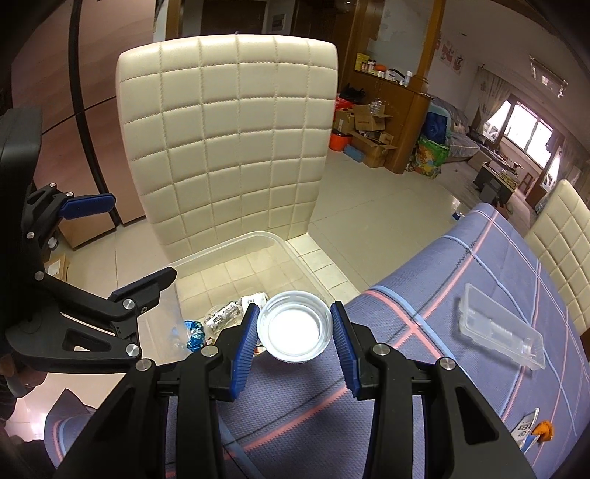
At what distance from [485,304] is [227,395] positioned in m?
0.250

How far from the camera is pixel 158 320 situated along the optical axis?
30.4 cm

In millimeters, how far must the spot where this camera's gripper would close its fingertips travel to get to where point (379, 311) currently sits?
84

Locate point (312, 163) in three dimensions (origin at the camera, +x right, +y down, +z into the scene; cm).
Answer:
(3.8, -18.6, 45.6)

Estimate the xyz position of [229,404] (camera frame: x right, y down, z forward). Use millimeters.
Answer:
(-41, 97, 115)

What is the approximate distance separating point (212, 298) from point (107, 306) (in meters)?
0.418

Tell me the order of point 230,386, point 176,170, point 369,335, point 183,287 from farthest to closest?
point 183,287 > point 176,170 > point 369,335 > point 230,386

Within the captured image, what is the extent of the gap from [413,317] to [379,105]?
216.4 cm

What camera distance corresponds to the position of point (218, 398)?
6.3 centimetres

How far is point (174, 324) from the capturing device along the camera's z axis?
399 millimetres

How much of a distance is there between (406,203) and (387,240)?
1.865 ft

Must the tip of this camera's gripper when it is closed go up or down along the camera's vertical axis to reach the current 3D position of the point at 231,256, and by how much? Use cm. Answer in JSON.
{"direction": "up", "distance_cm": 2.6}

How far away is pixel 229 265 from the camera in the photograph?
0.548m

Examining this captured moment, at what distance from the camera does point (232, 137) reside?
1.119 ft

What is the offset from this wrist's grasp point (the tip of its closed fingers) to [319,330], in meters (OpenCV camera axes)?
(0.013, 0.009, -0.006)

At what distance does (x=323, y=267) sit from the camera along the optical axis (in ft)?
1.928

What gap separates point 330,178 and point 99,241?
69.35 inches

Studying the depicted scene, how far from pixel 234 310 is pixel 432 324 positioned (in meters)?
0.370

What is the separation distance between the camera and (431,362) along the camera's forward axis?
0.471 ft

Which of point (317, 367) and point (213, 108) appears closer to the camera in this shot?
point (317, 367)

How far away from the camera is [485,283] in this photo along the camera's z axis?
205 millimetres

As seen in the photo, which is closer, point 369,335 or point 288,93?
point 369,335

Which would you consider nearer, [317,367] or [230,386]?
[230,386]

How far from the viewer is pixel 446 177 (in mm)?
2265

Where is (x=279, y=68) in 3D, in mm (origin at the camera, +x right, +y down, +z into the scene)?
(-26, -305, 288)

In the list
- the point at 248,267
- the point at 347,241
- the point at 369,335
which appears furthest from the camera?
the point at 347,241

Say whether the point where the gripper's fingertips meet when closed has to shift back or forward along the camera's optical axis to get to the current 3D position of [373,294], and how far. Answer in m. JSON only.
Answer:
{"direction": "forward", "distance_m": 0.064}
